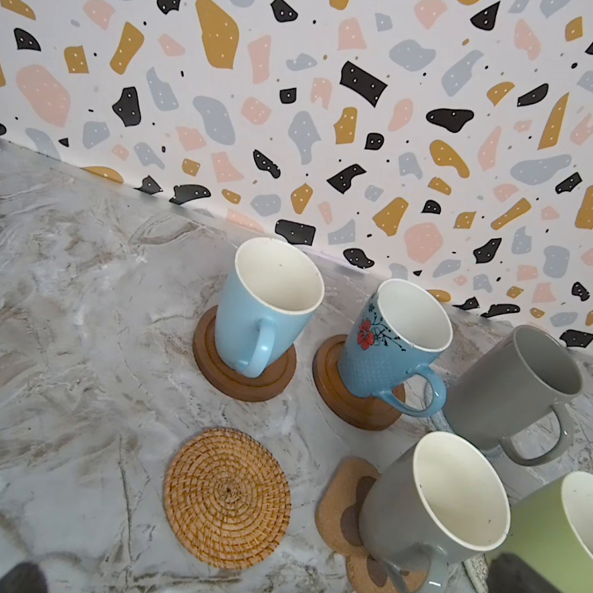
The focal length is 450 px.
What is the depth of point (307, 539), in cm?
37.3
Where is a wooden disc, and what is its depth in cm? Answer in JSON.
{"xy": [251, 390], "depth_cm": 42.6}
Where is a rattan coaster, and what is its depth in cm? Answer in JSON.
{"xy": [224, 479], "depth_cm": 37.1}
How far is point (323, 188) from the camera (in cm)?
57.3
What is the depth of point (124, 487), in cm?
34.4
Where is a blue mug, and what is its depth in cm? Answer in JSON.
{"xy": [372, 373], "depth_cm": 43.3}
